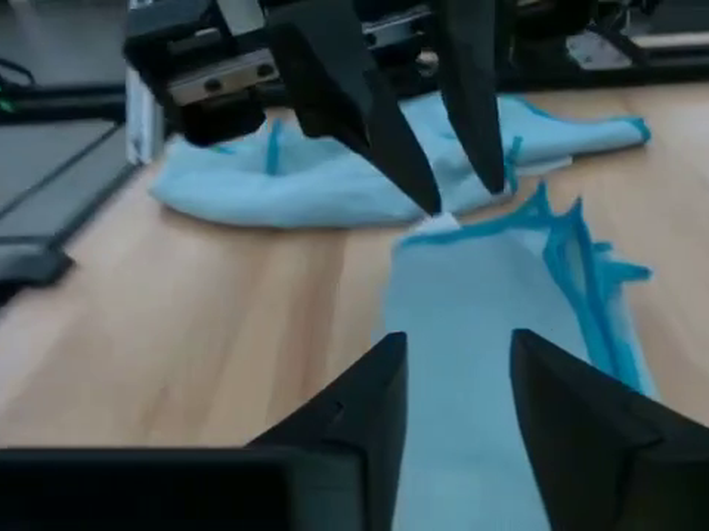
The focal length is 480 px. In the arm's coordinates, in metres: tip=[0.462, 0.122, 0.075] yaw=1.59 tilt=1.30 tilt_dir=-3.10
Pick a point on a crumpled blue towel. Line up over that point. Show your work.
Crumpled blue towel: pixel (307, 183)
Spot straight below the gripper: (465, 520)
Offset right in the picture ≈ -0.085 m
Offset up in the picture ≈ 0.216 m
Picture right, in the arm's axes = (cos(yaw), sin(yaw)) = (cos(1.59), sin(1.59)) = (-0.019, 1.000)
Picture up, in the arm's axes = (-sin(yaw), cos(yaw)) = (-1.000, -0.019)
Move = offset right × picture right + offset up × picture up = -0.085 × (-0.019, 1.000) + 0.216 × (-1.000, -0.019) = (-0.214, -0.089) m
Target = tip + move = (0.462, 0.122) + (-0.214, -0.089) = (0.248, 0.033) m
Length of the move = √((-0.214)² + (-0.089)²) = 0.232 m
Already lined up (within 0.02 m)? 0.232 ≥ 0.02, so no
